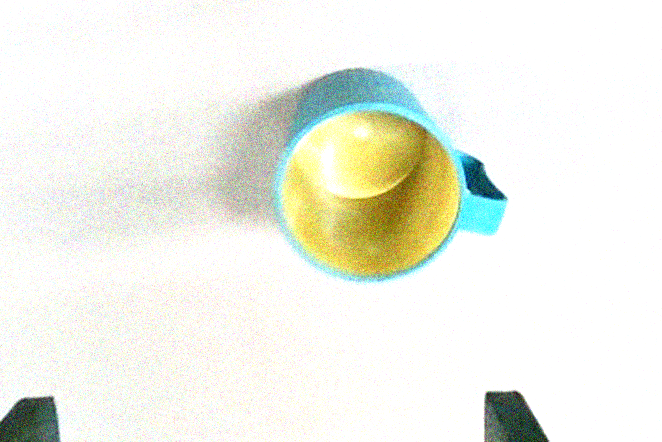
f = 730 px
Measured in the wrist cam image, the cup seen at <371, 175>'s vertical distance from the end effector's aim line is 0.015m up.
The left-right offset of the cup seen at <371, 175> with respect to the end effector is 0.041m to the right.
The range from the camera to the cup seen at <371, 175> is 0.397m.
